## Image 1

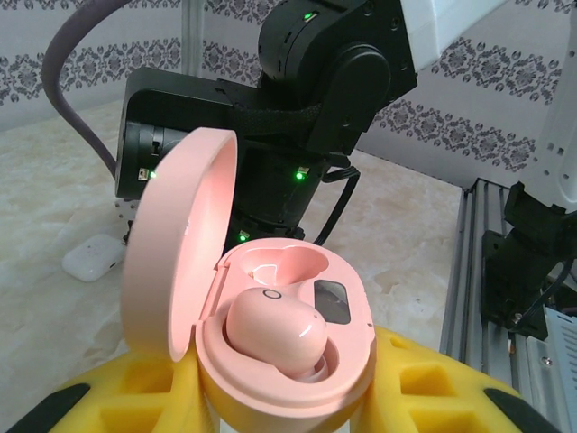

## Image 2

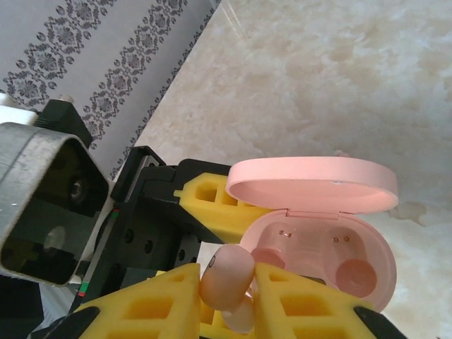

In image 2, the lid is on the right.
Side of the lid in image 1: left.
